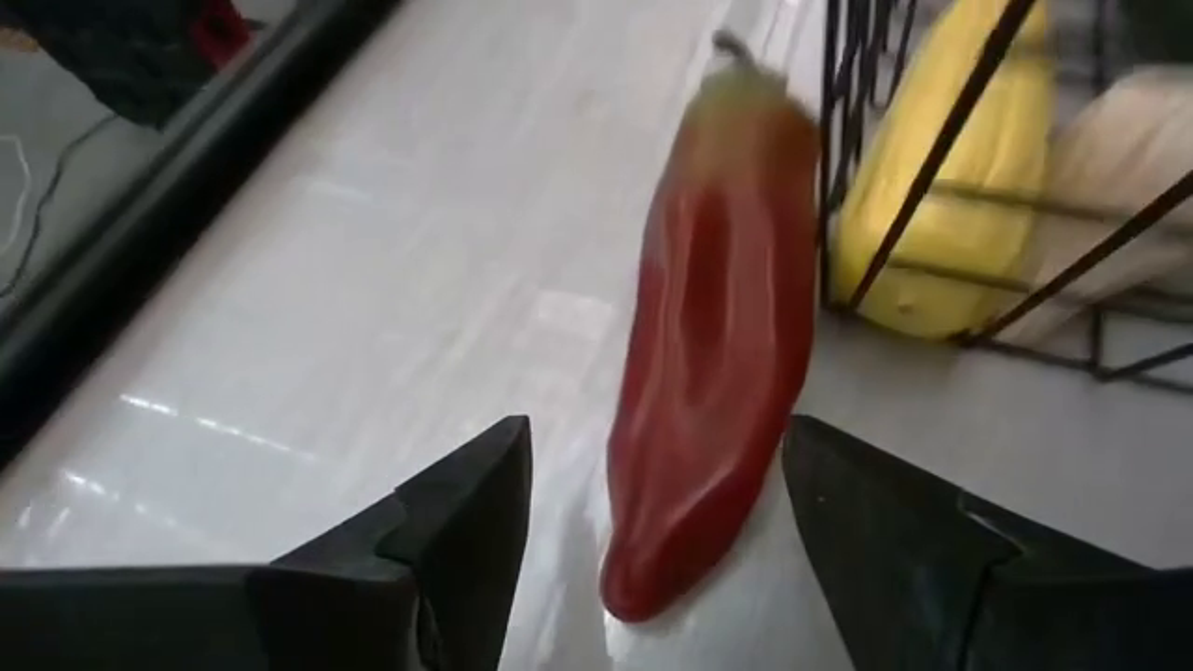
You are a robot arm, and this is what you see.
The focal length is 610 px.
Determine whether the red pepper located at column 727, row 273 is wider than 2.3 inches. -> No.
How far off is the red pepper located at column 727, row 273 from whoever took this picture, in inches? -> Approximately 4.8 inches.
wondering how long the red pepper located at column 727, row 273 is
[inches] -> Approximately 4.6 inches.
